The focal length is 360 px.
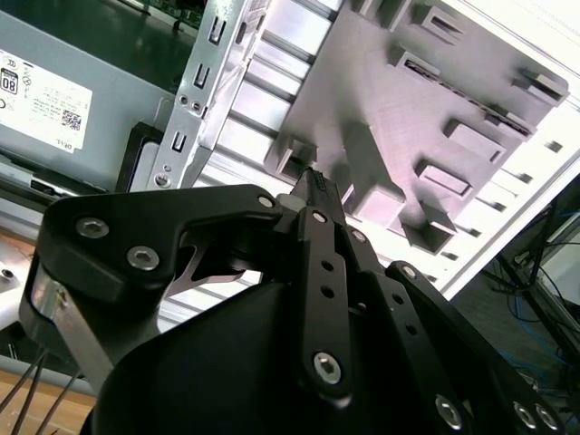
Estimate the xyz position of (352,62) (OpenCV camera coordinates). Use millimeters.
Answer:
(57, -137, 319)

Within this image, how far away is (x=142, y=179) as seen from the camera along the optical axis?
0.675ft

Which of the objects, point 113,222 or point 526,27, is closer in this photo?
point 113,222

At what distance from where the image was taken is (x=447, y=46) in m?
0.307

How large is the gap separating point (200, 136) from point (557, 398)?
254.2 cm

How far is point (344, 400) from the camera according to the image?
61mm

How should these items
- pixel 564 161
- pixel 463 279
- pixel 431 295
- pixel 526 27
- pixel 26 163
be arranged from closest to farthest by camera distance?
pixel 431 295, pixel 26 163, pixel 526 27, pixel 564 161, pixel 463 279

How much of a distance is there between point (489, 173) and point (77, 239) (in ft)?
1.280

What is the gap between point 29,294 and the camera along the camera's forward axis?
0.081m

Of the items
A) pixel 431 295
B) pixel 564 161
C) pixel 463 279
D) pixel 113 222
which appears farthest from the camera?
pixel 463 279

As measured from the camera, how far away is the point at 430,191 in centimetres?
38.2

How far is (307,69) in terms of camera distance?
32.8 cm

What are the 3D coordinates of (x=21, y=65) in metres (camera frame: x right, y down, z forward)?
(-0.140, -0.078, 0.186)

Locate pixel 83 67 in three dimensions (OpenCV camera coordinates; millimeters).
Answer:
(-107, -77, 185)

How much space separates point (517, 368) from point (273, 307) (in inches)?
87.11

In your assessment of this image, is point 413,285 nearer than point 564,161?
Yes

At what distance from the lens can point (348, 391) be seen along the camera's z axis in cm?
6.2

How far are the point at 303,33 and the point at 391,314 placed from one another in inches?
11.50

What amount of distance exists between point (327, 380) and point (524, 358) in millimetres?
2160

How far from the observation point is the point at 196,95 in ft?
0.580

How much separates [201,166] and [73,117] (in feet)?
0.449

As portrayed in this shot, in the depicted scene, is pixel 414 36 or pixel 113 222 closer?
pixel 113 222

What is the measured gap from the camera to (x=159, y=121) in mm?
197
